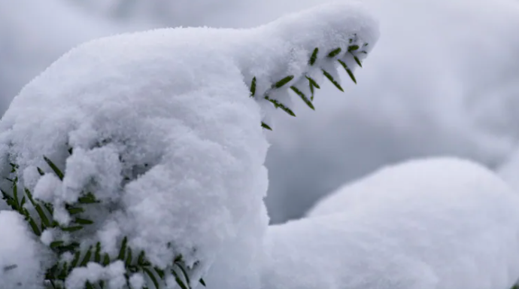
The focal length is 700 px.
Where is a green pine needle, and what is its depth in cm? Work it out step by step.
Location: (280, 106)
Endpoints: (265, 96), (295, 115)
Apparent span = sqrt((295 - 265)**2 + (115 - 96)**2) = 36 px
Actual span ~ 1.7 cm
Distance from the camera = focal length * actual span / apparent span = 700 * 1.7 / 36 = 33.1 cm
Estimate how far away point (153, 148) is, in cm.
30.5
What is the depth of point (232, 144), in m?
0.312
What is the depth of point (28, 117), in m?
0.323
